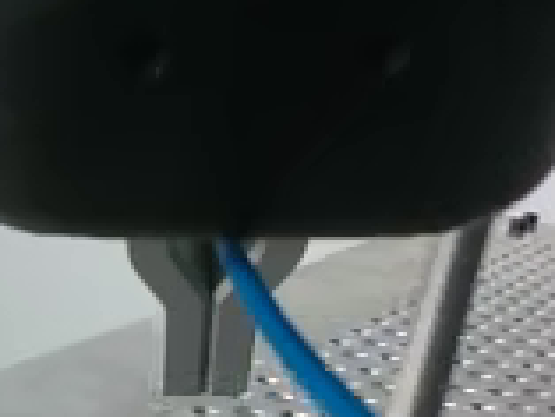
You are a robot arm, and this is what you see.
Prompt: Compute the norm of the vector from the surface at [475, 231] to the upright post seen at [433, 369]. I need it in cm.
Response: About 3.3 cm

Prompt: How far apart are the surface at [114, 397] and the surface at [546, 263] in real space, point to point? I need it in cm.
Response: About 34.0 cm

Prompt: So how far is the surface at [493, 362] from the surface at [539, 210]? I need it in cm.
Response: About 76.7 cm

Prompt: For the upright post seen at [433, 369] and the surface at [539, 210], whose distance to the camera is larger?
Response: The surface at [539, 210]

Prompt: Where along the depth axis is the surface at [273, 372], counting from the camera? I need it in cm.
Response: About 36.0 cm

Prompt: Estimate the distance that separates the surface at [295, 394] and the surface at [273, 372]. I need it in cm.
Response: About 1.7 cm

